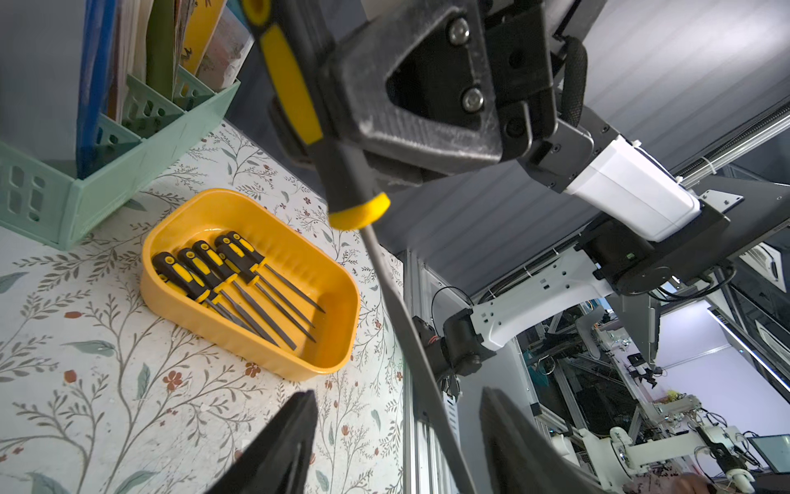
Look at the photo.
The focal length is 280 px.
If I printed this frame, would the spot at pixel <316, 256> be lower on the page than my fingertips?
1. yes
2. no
2.
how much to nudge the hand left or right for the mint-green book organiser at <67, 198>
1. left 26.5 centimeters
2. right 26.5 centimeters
1.
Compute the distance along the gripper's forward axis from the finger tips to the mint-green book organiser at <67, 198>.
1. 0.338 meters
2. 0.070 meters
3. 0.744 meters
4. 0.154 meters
4.
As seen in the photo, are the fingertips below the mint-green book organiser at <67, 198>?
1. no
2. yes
2.
